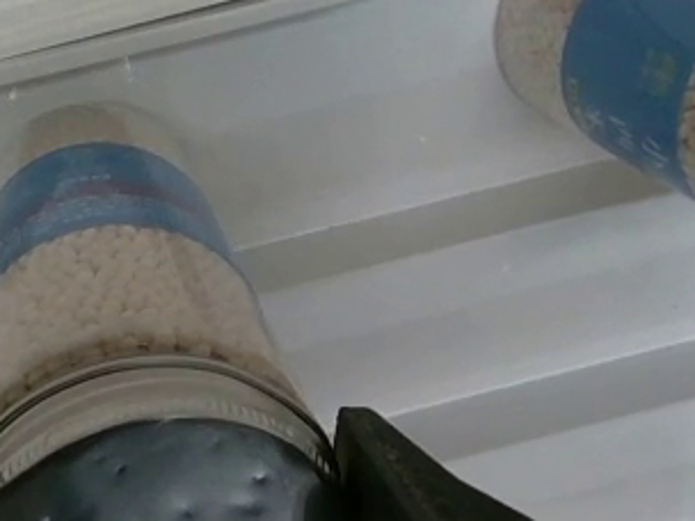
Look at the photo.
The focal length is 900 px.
The depth at pixel column 634, row 343 is 13.7 inches.
The distance separating pixel column 21, row 26 and pixel column 634, row 343 is roughly 9.4 inches.
As far as I can tell, pixel column 277, row 218 is 11.3 inches from the camera.
Pixel column 465, row 305 appears at a camera distance of 12.6 inches.
The estimated depth of pixel column 412, row 378 from the camera is 12.9 inches.
From the camera's viewpoint, the closer of pixel column 218, row 449 and pixel column 165, row 106 is pixel column 218, row 449.
